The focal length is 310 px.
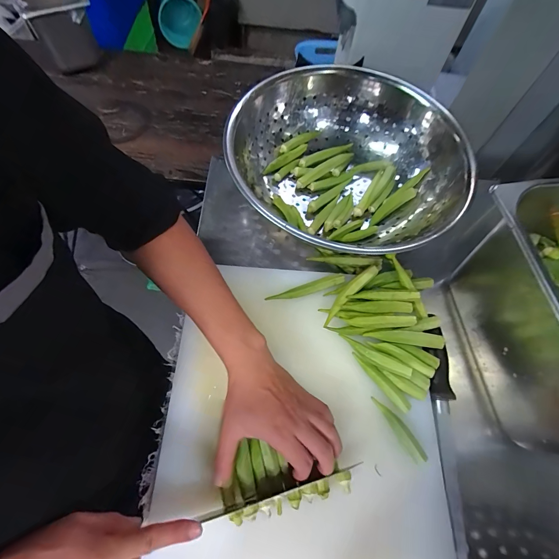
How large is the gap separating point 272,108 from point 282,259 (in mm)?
284

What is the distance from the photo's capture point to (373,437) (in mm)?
400

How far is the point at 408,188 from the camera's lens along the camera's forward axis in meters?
0.564

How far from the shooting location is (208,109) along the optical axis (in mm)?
831

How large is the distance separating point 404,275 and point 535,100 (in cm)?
59.7

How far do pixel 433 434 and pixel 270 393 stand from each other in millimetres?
239

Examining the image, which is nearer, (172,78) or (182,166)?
(182,166)

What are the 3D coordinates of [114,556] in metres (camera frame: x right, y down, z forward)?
(-0.140, 0.236, 0.263)

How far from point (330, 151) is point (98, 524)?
0.645 m

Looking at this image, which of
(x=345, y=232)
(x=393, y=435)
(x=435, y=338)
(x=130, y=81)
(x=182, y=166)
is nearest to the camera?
(x=393, y=435)

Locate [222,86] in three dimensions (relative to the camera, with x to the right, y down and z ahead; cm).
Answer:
(-16.2, -54.6, 87.4)

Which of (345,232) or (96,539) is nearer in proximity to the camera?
(96,539)

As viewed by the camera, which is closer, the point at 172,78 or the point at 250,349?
the point at 250,349

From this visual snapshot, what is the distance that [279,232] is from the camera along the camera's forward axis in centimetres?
56.0

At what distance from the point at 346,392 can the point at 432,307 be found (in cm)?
22.6

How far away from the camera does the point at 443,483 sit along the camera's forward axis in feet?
1.263

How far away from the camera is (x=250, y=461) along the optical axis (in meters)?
0.358

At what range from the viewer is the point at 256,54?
222.1cm

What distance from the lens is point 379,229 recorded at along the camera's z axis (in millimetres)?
554

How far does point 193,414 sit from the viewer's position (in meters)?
0.410

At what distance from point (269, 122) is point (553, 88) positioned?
629 millimetres

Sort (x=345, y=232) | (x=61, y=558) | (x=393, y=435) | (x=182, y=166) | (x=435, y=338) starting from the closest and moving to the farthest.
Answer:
(x=61, y=558) < (x=393, y=435) < (x=435, y=338) < (x=345, y=232) < (x=182, y=166)

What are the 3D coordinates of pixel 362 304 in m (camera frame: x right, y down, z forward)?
(0.121, 0.037, 0.448)
